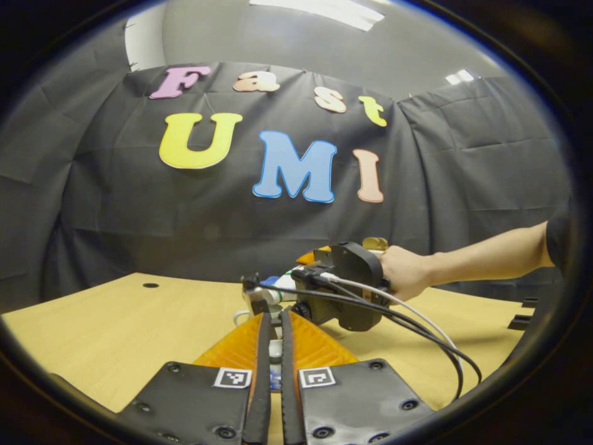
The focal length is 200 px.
Q1. Measure the surface at <398, 157> to the surface at <250, 123>, straight line. Tell me briefly.
A1. Just about 80.4 cm.

Q2. Say the depth of the surface at <425, 174>. Answer in a sentence.
A2. It's 93.0 cm away.

Q3. From where this photo was taken, how far away is the surface at <235, 333>? Tell me briefly.
A3. About 9.6 cm from the camera.

Q4. Estimate how far from the lens the surface at <250, 123> is. Tell me briefly.
A4. Roughly 76.2 cm.

Q5. camera to the surface at <287, 128> distance pls
Tell me briefly.
A5. Maybe 80.8 cm.

Q6. For this image, determine the depth of the surface at <352, 107>. Tell me briefly.
A6. Roughly 94.2 cm from the viewpoint.

